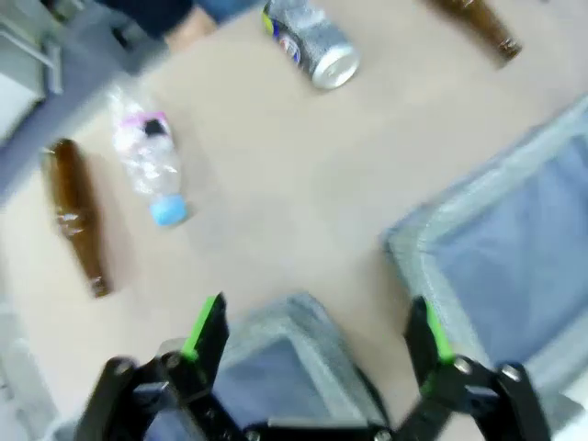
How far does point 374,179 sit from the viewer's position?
299mm

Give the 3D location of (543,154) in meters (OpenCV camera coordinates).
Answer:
(0.240, -0.068, 0.253)

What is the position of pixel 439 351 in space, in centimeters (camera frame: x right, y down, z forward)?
(4.8, 4.2, 9.9)

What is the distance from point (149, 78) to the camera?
35.9cm

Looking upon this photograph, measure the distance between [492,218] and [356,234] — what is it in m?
0.130

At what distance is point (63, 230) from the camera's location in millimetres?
309

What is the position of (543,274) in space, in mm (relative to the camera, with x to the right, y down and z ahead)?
(238, 47, 253)

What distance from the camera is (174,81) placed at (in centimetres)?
35.1

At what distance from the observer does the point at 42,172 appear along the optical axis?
0.380m

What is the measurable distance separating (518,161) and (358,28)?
216 mm

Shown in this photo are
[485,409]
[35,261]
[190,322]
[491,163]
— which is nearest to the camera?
[485,409]

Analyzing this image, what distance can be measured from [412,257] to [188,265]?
226mm

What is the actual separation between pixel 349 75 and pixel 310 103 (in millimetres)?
48

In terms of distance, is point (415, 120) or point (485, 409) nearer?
point (485, 409)

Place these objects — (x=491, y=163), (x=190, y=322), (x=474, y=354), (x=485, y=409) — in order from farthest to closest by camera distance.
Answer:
(x=190, y=322)
(x=491, y=163)
(x=474, y=354)
(x=485, y=409)

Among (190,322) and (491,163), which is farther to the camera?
(190,322)

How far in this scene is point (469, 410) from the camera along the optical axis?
0.268 feet

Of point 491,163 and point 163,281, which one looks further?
point 163,281

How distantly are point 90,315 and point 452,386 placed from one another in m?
0.397

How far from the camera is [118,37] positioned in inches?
55.00

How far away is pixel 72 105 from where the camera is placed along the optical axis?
1491mm

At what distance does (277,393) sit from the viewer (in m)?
0.288

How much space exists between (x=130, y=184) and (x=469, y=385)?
1.208ft
